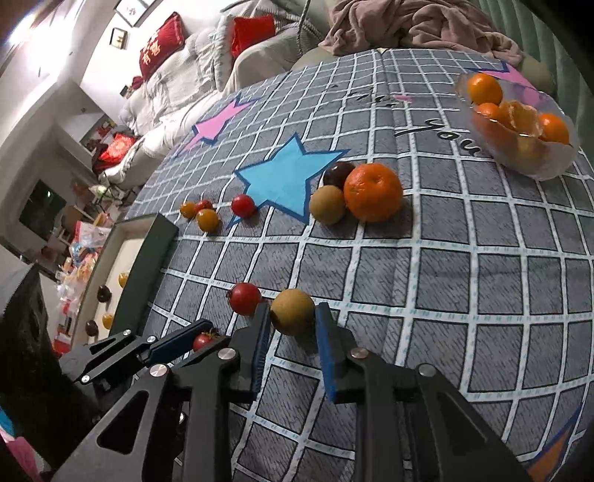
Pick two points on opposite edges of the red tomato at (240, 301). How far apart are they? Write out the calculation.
Actual size ≈ 2.2 cm
Endpoints: (235, 312), (251, 283)
Size in pixels = √((251 − 235)² + (312 − 283)²) = 33 px
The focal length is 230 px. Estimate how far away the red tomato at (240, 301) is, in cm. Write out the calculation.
Depth = focal length × actual size / size in pixels = 230 × 2.2 / 33 = 15.3 cm
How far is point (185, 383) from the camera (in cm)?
6.1
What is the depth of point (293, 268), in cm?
15.9
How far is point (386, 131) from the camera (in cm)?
18.3
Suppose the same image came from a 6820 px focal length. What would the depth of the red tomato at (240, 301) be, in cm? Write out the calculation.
Depth = focal length × actual size / size in pixels = 6820 × 2.2 / 33 = 454.7 cm
